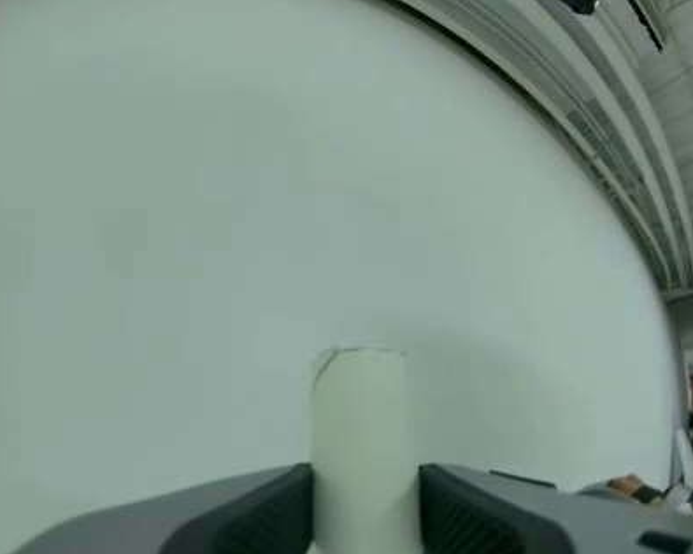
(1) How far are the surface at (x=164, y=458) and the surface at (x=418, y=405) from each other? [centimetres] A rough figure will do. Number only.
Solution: 22
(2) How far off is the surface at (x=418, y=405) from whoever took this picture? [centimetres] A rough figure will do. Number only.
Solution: 23
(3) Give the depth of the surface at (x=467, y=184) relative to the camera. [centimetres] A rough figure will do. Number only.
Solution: 41
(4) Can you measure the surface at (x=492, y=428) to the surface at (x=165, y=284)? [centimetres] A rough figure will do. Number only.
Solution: 36
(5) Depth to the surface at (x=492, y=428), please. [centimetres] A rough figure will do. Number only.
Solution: 25
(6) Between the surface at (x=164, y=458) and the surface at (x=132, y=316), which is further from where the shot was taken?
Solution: surface at (x=132, y=316)
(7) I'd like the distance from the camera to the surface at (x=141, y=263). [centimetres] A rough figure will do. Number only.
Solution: 19
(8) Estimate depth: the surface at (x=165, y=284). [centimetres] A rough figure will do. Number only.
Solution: 19
